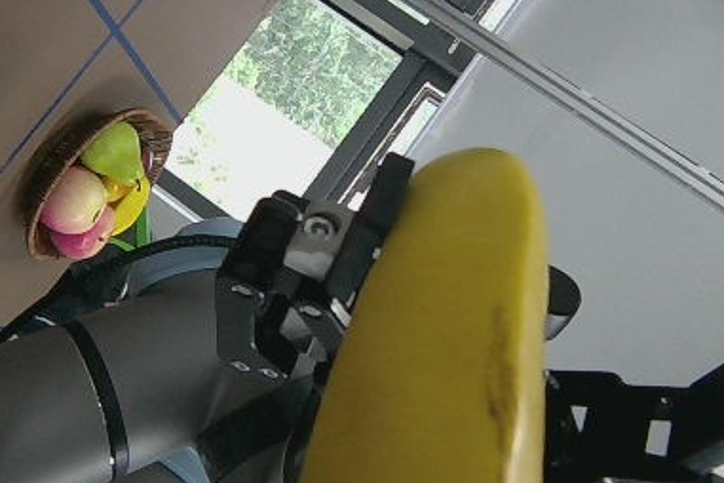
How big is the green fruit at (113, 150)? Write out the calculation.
Physical span: about 7.0 cm
Edge pixels: (98, 135), (138, 175)
Span in pixels = sqrt((138 - 98)^2 + (175 - 135)^2) = 57 px
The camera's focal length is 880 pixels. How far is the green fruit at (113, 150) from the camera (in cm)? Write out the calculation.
Depth = focal length * physical span / span in pixels = 880 * 7.0 / 57 = 108.1 cm
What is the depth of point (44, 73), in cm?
92.6
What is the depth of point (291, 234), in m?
0.217
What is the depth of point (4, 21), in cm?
80.4
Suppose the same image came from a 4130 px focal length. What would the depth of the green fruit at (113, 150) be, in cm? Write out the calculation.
Depth = focal length * physical span / span in pixels = 4130 * 7.0 / 57 = 507.2 cm
